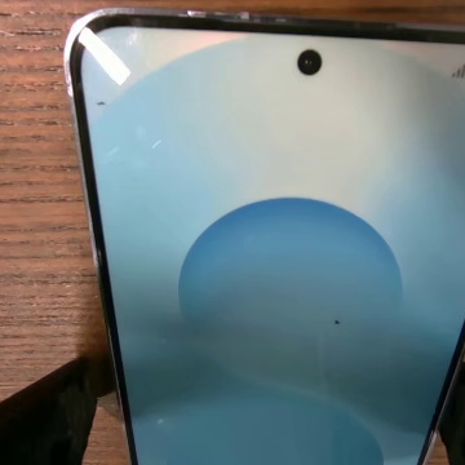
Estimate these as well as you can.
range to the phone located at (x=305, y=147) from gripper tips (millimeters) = 57
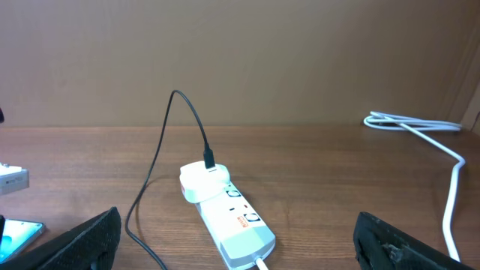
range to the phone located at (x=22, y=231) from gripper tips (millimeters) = 375
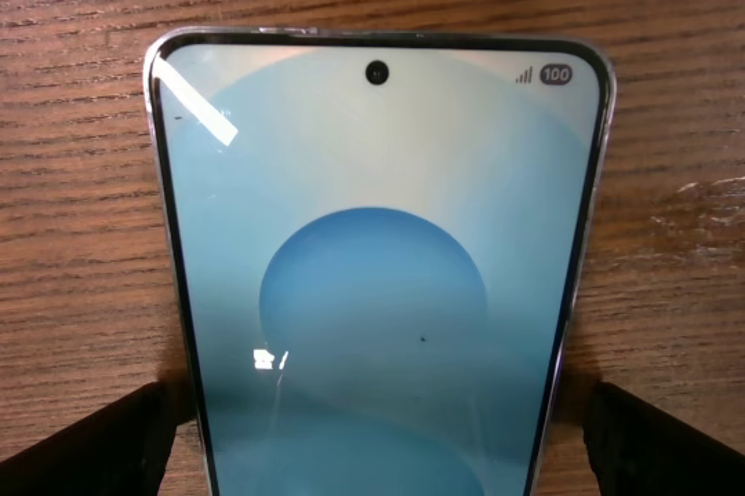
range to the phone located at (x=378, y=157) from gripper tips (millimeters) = 53
